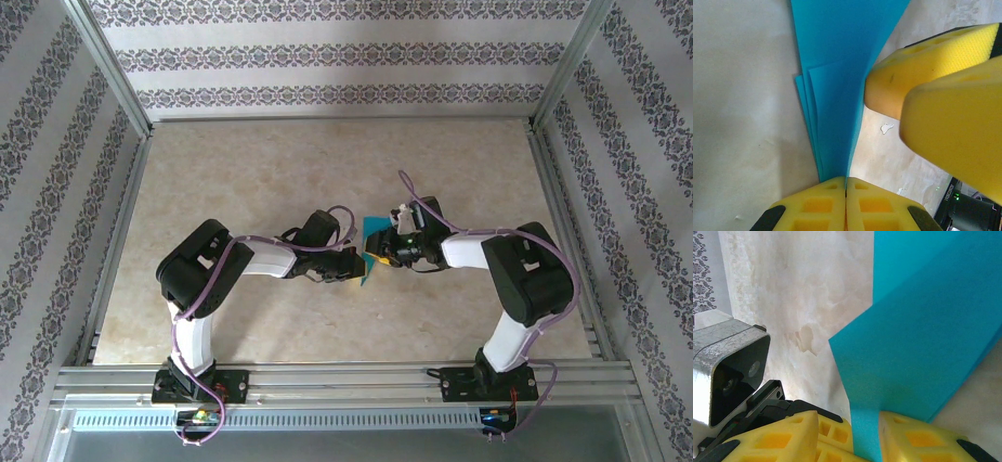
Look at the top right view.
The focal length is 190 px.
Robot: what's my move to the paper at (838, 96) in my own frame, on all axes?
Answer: left: 0.3 cm; up: 4.6 cm; forward: 0.3 cm
